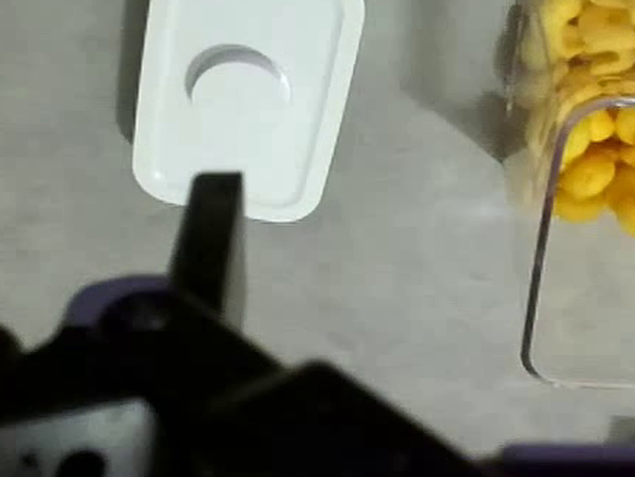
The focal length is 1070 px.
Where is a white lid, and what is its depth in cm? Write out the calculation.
Position in the image: (255, 9)
Endpoints: (142, 60), (345, 99)
Span in pixels = √((345 − 142)² + (99 − 60)²) = 207 px
Physical span ≈ 10.7 cm
Distance from the camera = focal length × physical span ÷ span in pixels = 1070 × 10.7 ÷ 207 = 55.3 cm
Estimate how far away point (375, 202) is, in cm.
63.0
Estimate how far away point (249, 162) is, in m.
0.582
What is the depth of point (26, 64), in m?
0.589
